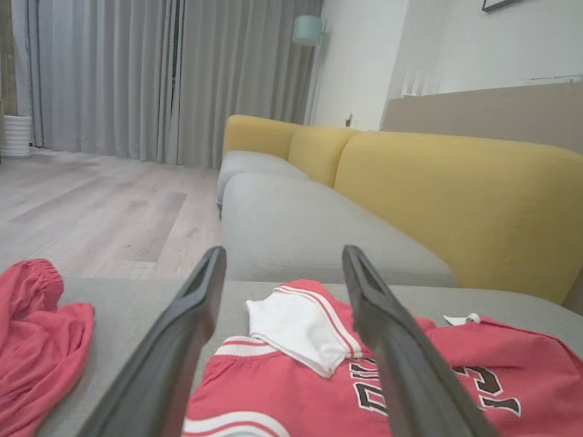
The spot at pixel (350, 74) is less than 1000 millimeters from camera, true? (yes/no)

no

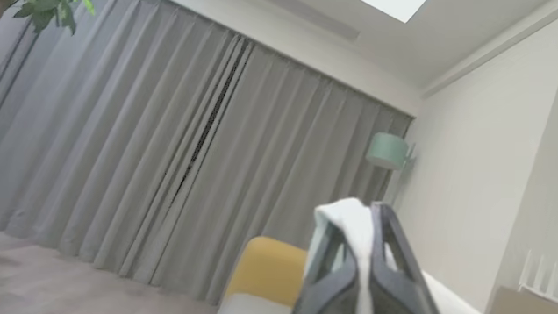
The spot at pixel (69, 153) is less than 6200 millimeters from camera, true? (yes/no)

yes

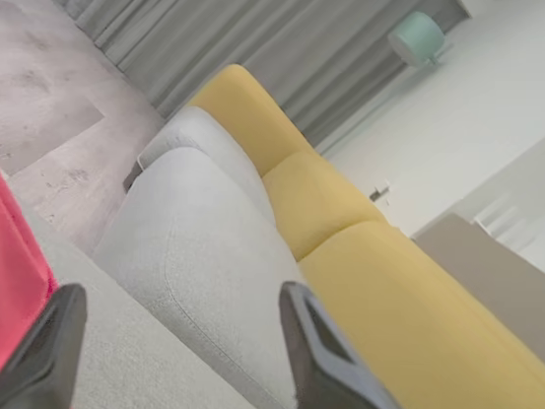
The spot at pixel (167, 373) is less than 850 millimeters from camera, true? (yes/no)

yes

